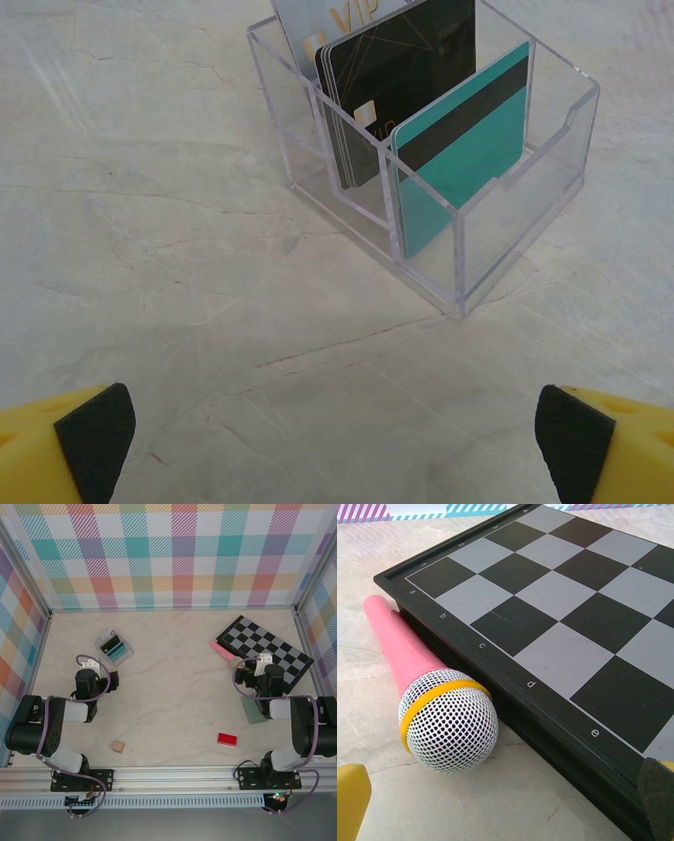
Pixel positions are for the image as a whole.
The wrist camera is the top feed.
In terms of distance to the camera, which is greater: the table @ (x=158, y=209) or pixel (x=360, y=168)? The table @ (x=158, y=209).
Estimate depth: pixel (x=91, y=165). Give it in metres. 0.194 m.
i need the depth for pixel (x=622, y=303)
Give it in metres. 0.162 m.
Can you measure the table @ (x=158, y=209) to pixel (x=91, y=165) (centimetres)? 4.6 cm.
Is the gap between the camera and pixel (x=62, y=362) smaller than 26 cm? Yes.
